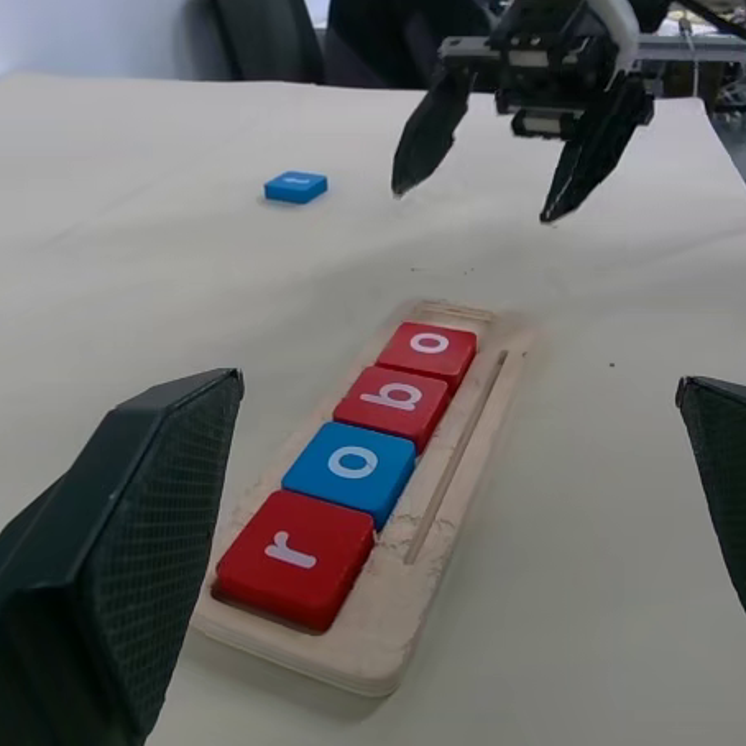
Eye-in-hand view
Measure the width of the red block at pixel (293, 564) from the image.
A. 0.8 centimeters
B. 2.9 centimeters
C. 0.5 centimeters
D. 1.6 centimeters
B.
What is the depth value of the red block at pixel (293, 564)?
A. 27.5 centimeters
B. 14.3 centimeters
B.
